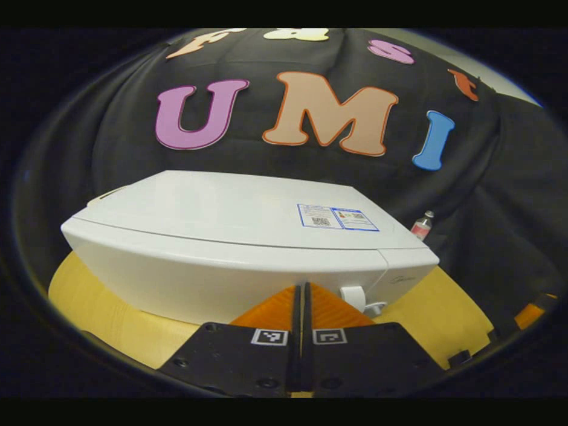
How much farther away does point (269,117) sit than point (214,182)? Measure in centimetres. 19.4 centimeters
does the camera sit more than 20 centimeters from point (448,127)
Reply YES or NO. YES
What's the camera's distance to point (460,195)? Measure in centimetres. 47.1 centimeters
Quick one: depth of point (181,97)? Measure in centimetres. 42.0 centimeters
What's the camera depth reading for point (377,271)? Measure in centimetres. 13.6 centimeters
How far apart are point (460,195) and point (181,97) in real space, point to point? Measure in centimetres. 99.4 centimeters
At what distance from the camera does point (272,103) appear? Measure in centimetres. 44.4 centimeters
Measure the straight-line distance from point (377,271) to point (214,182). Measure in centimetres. 24.4 centimeters
